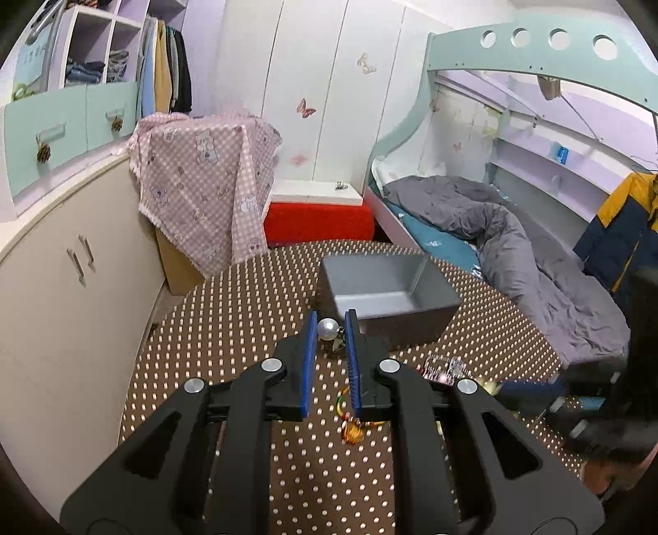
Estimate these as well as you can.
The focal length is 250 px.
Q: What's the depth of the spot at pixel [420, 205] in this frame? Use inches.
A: 52.6 in.
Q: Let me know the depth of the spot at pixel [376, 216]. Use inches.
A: 63.2 in.
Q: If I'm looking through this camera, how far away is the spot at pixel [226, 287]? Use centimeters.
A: 30.8 cm.
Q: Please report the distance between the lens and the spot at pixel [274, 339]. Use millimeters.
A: 257 mm.
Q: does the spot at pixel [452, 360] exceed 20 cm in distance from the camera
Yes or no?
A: Yes.
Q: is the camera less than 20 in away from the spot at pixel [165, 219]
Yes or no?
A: No.
